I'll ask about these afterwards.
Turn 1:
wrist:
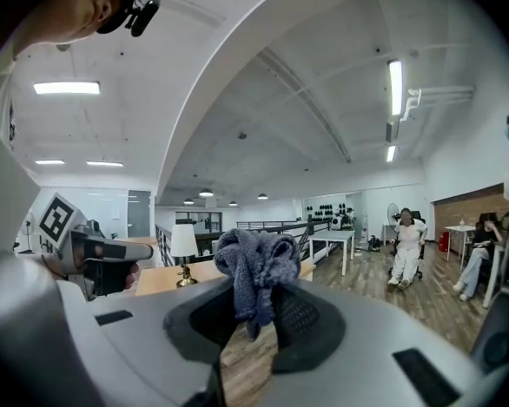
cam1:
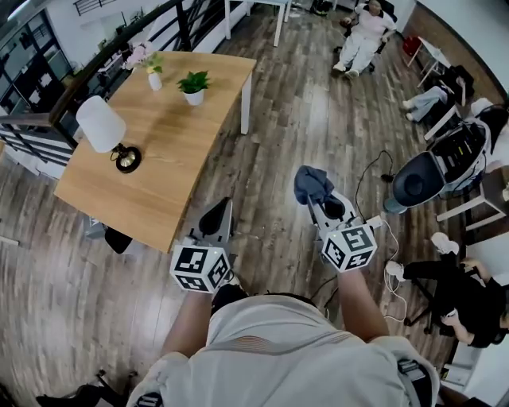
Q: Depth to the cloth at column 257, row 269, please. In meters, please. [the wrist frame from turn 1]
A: 0.09
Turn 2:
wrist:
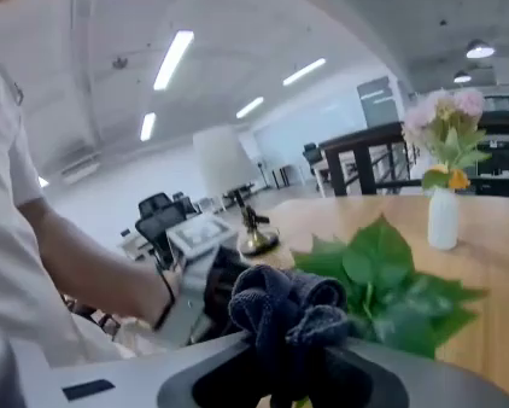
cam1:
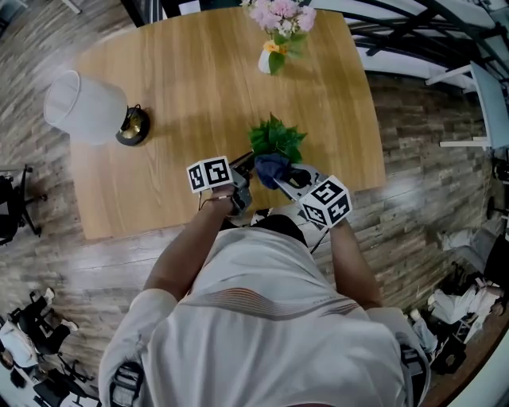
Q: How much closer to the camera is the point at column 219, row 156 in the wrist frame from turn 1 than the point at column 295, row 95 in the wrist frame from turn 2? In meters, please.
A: 0.68
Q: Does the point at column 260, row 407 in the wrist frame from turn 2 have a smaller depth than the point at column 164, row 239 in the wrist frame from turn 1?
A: Yep.
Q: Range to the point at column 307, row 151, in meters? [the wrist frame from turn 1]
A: 4.19
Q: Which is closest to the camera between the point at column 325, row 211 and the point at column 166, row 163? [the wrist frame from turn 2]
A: point at column 325, row 211
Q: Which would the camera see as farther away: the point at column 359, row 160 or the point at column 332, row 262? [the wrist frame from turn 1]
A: point at column 359, row 160
